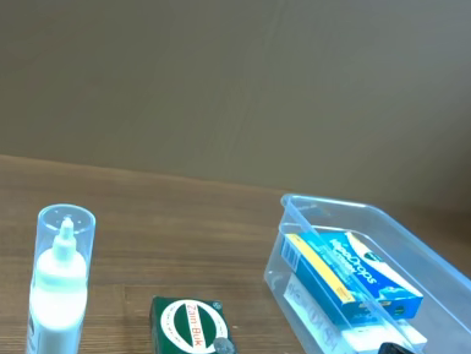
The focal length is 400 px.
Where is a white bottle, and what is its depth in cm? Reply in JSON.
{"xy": [67, 222], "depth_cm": 20.5}
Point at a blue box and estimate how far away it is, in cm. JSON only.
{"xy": [332, 255], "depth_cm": 37.3}
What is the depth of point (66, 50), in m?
0.51
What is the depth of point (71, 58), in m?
0.51
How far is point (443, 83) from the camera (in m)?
0.65
